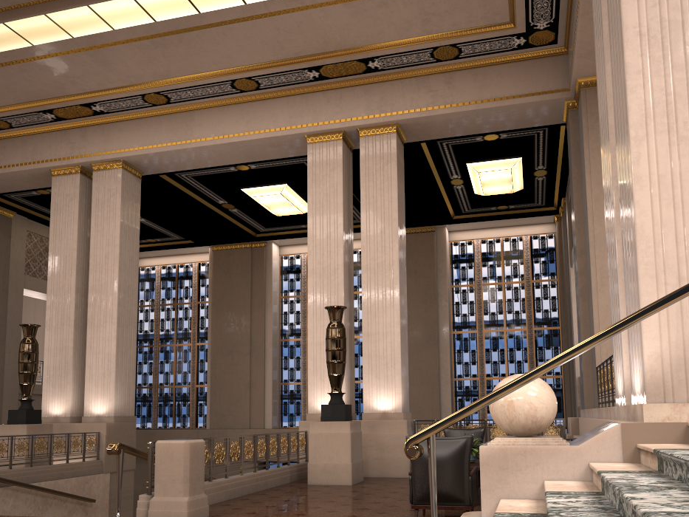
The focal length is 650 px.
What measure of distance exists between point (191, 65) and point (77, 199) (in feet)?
13.3

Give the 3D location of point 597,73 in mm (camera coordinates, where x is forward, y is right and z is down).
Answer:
(6524, 2451, -1774)

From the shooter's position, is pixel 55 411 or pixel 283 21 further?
pixel 55 411

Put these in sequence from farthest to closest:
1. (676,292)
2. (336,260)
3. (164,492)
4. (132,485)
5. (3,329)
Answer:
(3,329) → (132,485) → (336,260) → (164,492) → (676,292)

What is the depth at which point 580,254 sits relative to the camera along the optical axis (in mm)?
10854

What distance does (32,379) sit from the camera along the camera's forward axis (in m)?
11.8

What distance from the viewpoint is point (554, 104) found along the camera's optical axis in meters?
11.6

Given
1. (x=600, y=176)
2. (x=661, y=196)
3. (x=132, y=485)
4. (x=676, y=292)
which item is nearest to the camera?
(x=676, y=292)

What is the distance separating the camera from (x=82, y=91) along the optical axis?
13101 millimetres

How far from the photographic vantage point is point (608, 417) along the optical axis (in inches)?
246

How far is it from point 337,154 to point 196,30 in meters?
3.18

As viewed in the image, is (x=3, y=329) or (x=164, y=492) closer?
(x=164, y=492)

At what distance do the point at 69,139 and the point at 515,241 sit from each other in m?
11.7

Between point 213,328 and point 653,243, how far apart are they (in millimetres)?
16726

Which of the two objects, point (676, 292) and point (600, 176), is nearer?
point (676, 292)

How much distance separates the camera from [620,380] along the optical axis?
18.1 feet

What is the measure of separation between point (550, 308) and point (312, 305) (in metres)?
8.61

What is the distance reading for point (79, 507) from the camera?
11343 mm

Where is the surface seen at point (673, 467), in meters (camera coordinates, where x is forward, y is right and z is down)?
(3.13, 1.65, 1.04)

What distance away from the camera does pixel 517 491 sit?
14.2ft

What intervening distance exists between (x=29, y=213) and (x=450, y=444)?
594 inches

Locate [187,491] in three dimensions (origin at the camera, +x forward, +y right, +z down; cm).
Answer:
(629, -157, 231)

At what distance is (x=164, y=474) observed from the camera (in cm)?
636
